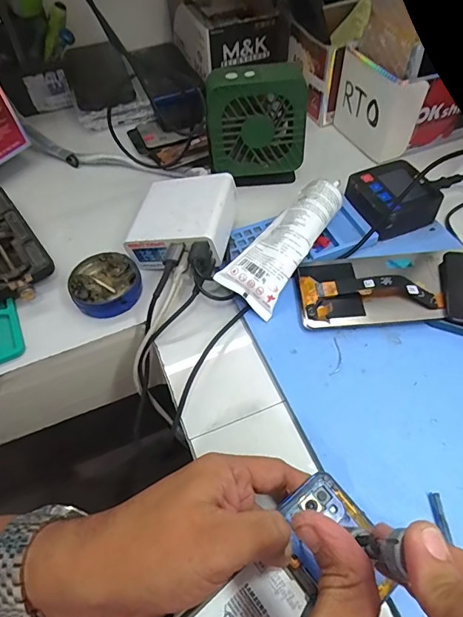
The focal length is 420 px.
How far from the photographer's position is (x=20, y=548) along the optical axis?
21.5 cm

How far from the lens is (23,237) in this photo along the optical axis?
39.4 cm

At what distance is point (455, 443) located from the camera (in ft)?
0.95

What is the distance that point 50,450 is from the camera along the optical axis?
435mm

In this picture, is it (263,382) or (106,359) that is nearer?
(263,382)

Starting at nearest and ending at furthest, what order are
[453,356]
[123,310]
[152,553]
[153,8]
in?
[152,553]
[453,356]
[123,310]
[153,8]

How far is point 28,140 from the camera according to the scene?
473 mm

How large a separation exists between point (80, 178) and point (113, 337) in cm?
22.4

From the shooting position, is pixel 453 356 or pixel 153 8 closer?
pixel 453 356

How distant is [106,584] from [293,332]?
21.2 cm

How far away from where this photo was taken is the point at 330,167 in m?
0.54

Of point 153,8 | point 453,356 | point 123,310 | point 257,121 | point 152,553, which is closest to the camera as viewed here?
point 152,553

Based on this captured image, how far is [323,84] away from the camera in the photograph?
498mm

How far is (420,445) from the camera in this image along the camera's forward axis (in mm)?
290

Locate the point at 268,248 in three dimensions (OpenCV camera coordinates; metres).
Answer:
(0.031, -0.051, 0.357)

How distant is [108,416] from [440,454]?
12.53 inches

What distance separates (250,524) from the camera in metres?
0.21

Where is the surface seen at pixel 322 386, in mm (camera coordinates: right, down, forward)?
(69, 59, 316)

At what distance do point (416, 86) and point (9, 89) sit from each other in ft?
1.57

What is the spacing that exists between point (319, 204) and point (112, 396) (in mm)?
282

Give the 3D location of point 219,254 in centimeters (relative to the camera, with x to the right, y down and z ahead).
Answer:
(-1.1, -4.7, 36.6)

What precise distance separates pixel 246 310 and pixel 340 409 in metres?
0.11
